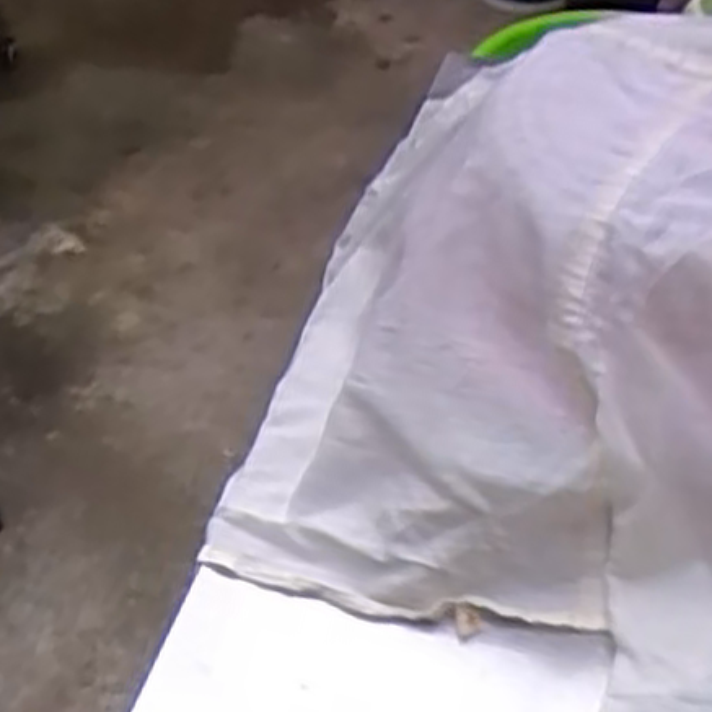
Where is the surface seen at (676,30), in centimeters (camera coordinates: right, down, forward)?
(19.6, -19.8, 69.5)

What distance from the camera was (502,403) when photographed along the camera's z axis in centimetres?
59.8

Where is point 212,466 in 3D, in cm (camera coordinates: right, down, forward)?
(-21.1, 16.5, 170.0)

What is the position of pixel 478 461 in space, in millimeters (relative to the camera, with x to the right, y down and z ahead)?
(64, 56, 593)

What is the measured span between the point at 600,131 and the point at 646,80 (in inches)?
2.23

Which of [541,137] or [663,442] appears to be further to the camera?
[541,137]

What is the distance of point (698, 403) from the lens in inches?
22.43

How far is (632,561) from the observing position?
590 millimetres

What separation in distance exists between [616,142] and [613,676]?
279mm

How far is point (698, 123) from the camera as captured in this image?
1.993 feet

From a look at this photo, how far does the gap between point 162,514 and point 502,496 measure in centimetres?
113.1

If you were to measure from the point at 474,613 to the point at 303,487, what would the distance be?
126mm

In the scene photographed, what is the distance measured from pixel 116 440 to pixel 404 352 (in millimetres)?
1226

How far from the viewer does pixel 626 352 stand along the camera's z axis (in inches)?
22.31

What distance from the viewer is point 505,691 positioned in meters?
0.57

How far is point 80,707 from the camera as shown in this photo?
142.2cm

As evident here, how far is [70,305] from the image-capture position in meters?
2.03

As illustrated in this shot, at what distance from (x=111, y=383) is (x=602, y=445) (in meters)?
1.38

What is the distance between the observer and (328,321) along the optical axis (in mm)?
797
